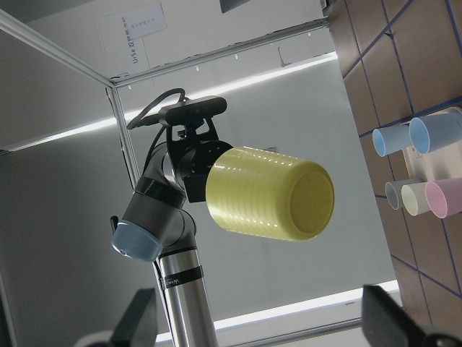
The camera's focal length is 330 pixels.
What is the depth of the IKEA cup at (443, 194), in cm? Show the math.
Real span: about 7.7 cm
Edges: (443, 179), (443, 217)
Span in the image = 217 - 179 = 38 px
Depth = focal length * real span / span in the image = 330 * 7.7 / 38 = 66.9 cm
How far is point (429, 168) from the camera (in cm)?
84.3
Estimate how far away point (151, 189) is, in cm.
49.5
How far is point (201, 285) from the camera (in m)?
0.61
